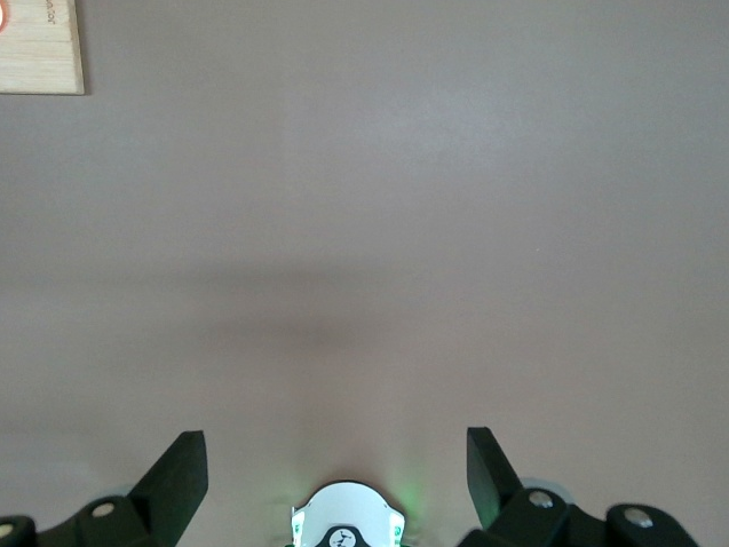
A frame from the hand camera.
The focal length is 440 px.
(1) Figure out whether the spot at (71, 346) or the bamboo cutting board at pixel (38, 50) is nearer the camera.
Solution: The bamboo cutting board at pixel (38, 50)
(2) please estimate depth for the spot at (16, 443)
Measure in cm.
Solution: 73.6 cm
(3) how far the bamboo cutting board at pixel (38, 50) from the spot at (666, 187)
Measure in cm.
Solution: 89.0 cm
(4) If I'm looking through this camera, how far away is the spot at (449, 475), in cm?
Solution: 72.4 cm
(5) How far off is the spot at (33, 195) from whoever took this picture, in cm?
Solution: 65.2 cm
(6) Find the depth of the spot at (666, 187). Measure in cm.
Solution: 62.1 cm
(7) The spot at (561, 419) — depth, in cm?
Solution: 69.7 cm
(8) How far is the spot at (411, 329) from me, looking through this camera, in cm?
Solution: 67.6 cm
